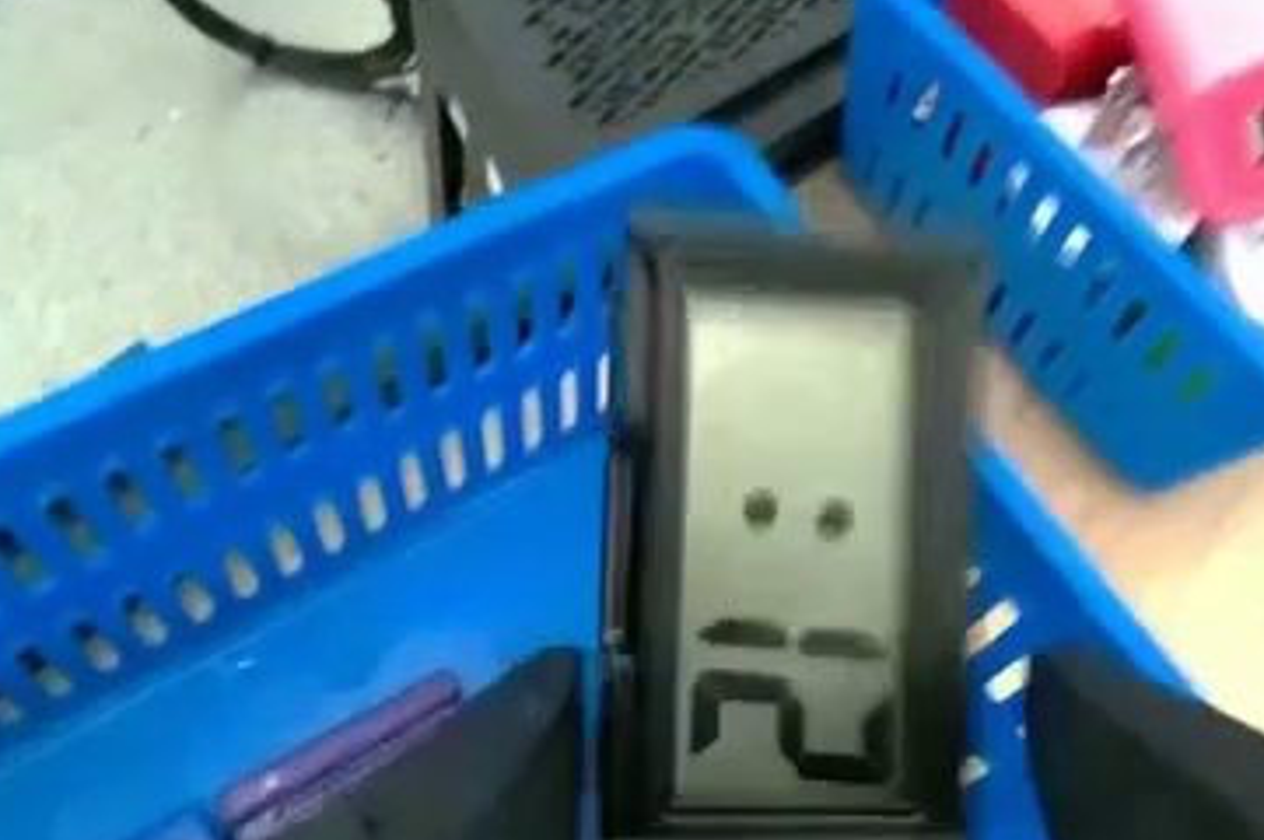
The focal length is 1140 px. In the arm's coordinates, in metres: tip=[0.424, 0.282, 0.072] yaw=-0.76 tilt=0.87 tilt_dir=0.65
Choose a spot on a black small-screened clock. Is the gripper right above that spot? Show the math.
Black small-screened clock: at (779, 596)
Going straight down, the gripper lands at: (800, 683)
Gap right in the image ≈ -0.006 m
Gap up in the image ≈ 0.003 m
Image right, in the arm's axes = (cos(yaw), sin(yaw)) = (cos(-0.76), sin(-0.76)) = (0.725, -0.689)
Image up, in the arm's axes = (-sin(yaw), cos(yaw)) = (0.689, 0.725)
Move = gap right · image right + gap up · image up = -0.006 · (0.725, -0.689) + 0.003 · (0.689, 0.725) = (-0.002, 0.006) m
Target = tip + move = (0.424, 0.282) + (-0.002, 0.006) = (0.422, 0.288) m
Distance to move = √((-0.002)² + 0.006²) = 0.006 m
Lined up (within 0.02 m)? 0.006 < 0.02, so yes
